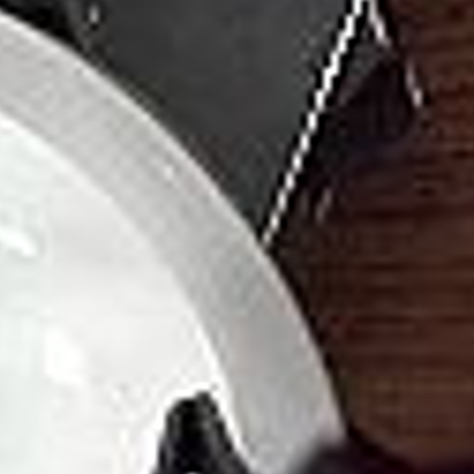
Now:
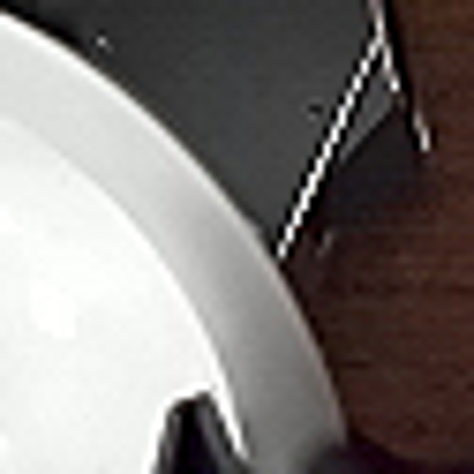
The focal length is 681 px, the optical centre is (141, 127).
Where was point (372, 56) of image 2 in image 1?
[357, 12]
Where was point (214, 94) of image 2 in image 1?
[205, 57]
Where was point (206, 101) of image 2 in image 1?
[198, 65]
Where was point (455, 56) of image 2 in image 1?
[440, 12]
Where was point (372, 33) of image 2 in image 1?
out of view
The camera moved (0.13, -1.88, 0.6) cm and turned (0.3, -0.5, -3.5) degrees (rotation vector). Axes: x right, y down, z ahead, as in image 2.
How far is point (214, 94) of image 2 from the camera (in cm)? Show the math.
Match in image 1: (205, 57)
Lens distortion: small
Without the rotation = (205, 57) rotated by (-0.3, 0.5, 3.5) degrees = (215, 65)
Shift in y = 65 − 94 = -29 px
Pixels from centre = 65 − 127 = -62 px
Depth = (focal length × move down − pixels from centre × move ahead) / shift = (681 × (-1.88) − (-62) × 0.6) / (-29) = (-1280.28 − (-37.2)) / (-29) = -1243.08 / (-29) = 42.9 cm
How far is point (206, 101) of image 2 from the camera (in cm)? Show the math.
Match in image 1: (198, 65)
Lens distortion: small
Without the rotation = (198, 65) rotated by (-0.3, 0.5, 3.5) degrees = (208, 72)
Shift in y = 72 − 101 = -29 px
Pixels from centre = 72 − 127 = -55 px
Depth = (focal length × move down − pixels from centre × move ahead) / shift = (681 × (-1.88) − (-55) × 0.6) / (-29) = (-1280.28 − (-33)) / (-29) = -1247.28 / (-29) = 43.0 cm
